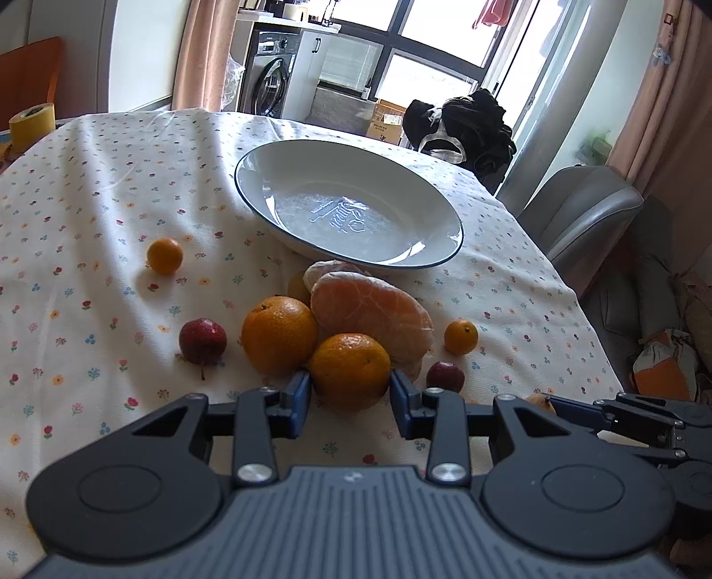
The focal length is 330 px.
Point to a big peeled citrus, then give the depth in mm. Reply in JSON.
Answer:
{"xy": [370, 312], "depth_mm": 177}

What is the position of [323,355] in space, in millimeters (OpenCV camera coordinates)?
(-12, 25, 140)

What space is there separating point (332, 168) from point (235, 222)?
0.445ft

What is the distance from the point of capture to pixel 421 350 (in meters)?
0.186

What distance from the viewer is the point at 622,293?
101.9cm

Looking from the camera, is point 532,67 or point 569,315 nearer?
point 569,315

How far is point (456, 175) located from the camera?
1.690 feet

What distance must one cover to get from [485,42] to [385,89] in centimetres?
97.3

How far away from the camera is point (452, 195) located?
429 millimetres

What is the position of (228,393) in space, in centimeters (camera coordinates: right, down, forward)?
(-6.5, 5.1, 16.1)

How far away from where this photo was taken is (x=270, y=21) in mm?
1153

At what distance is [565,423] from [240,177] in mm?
261

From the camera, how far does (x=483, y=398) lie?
211 mm

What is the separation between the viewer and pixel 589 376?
263 mm

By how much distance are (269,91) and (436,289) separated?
1.840m

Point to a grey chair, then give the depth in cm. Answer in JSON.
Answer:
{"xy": [588, 214], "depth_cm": 80.7}

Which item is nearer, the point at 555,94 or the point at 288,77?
the point at 555,94

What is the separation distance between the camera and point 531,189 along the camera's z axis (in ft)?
3.829

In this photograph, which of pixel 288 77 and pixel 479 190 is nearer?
pixel 479 190
